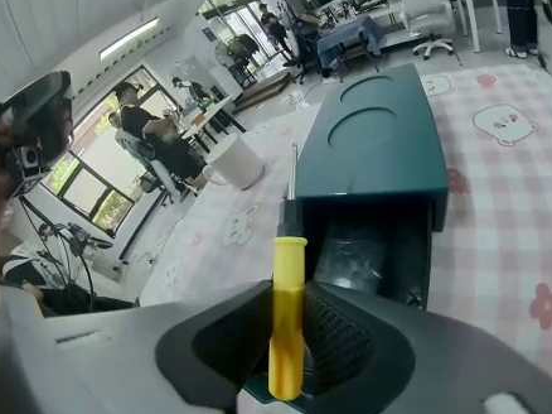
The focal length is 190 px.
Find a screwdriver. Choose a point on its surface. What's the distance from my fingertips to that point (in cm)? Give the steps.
Where the fingertips would meet: at (279, 281), depth: about 10.7 cm
Screwdriver: at (286, 347), depth: about 8.8 cm
Ahead = object depth - fingertip depth = 8.8 - 10.7 = -1.9 cm
Right of the fingertips: about 0.4 cm
Down from the fingertips: about 3.3 cm
Distance = sqrt(ahead^2 + right^2 + down^2) = sqrt((-1.9)^2 + 0.4^2 + 3.3^2) = 3.8 cm
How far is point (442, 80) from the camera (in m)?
0.27
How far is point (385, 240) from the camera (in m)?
0.17
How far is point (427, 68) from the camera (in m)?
1.59
